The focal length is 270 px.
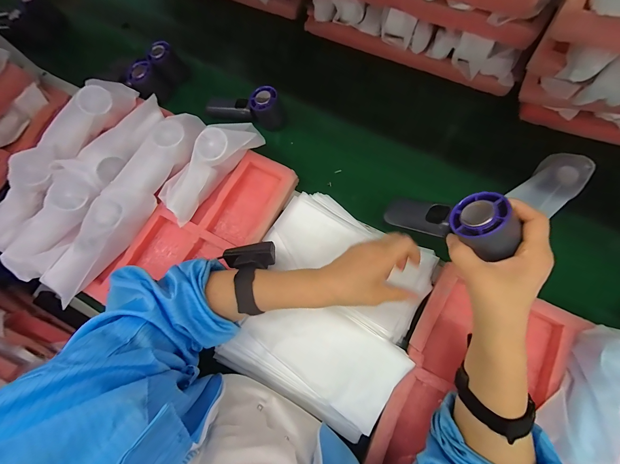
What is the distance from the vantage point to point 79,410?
18.1 cm

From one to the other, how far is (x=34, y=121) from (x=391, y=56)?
726 millimetres

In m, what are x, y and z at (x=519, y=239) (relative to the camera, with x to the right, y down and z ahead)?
(0.199, 0.007, 0.258)

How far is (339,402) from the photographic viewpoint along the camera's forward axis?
1.184 feet

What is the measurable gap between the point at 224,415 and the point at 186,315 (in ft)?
0.371

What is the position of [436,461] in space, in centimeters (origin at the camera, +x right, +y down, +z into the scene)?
(13.2, 24.2, 28.5)

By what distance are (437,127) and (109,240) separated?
2.413 feet

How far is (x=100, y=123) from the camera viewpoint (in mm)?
485

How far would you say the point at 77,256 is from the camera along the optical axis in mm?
410

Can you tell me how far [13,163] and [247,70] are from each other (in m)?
0.640

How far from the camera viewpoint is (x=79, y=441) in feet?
0.552

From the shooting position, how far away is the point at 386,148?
29.03 inches

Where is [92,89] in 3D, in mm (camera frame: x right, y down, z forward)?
(-381, -250, 477)

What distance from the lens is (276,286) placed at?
341 millimetres

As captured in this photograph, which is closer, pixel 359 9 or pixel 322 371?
pixel 322 371

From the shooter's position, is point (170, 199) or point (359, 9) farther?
point (359, 9)

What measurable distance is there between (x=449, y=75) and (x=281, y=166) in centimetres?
37.8

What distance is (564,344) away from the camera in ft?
1.207

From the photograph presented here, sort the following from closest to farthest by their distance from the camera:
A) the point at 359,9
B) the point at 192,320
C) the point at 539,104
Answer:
the point at 192,320, the point at 539,104, the point at 359,9

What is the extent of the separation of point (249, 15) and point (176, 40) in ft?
0.795

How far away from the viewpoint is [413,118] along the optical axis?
694 mm

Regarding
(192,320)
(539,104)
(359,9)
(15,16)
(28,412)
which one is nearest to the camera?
(28,412)
